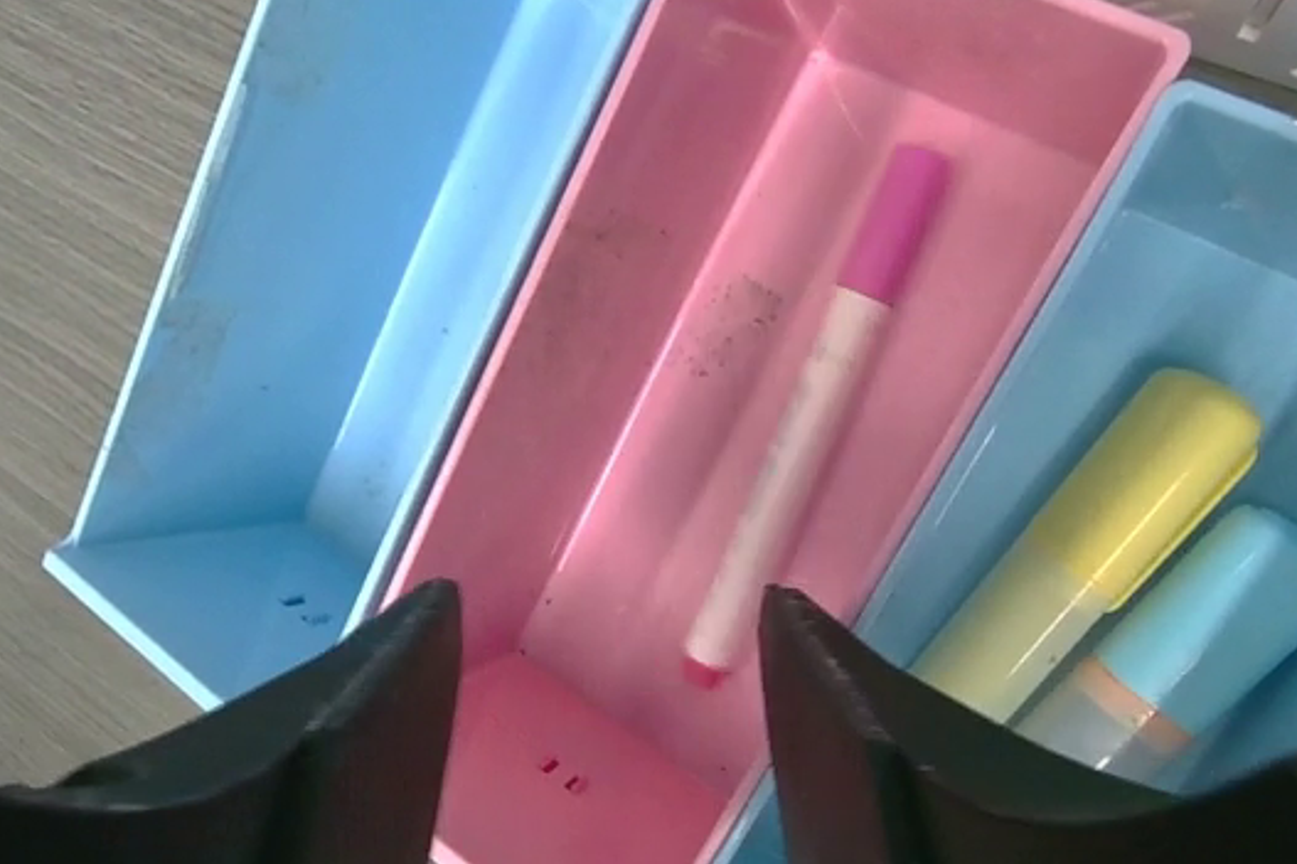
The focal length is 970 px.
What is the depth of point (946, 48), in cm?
16.6
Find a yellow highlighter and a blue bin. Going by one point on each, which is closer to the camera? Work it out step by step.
Yellow highlighter: at (1180, 444), depth ~ 16.8 cm
Blue bin: at (431, 52), depth ~ 21.6 cm
Depths: 16.8 < 21.6
Answer: yellow highlighter
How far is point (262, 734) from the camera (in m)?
0.09
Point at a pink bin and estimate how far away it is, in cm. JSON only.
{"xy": [813, 38], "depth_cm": 20.1}
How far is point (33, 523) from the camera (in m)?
0.31
